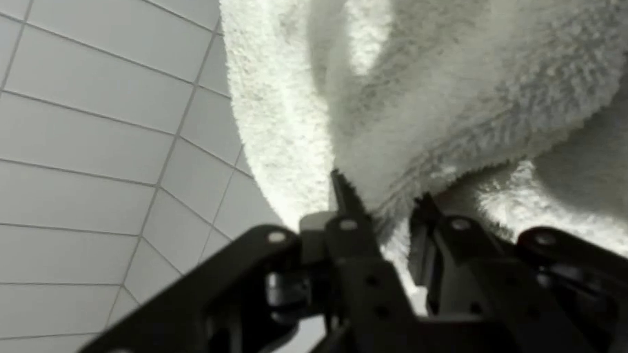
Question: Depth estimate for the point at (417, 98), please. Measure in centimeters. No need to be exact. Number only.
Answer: 14

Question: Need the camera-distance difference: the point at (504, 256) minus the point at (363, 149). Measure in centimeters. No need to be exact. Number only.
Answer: -4

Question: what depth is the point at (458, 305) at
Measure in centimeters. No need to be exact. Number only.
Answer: 11

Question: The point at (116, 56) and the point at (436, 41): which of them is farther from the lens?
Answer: point at (116, 56)

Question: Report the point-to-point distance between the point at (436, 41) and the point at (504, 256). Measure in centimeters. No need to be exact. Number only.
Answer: 6

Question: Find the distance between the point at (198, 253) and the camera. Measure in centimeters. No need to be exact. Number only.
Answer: 59

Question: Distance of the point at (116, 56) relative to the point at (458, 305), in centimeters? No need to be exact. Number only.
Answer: 56

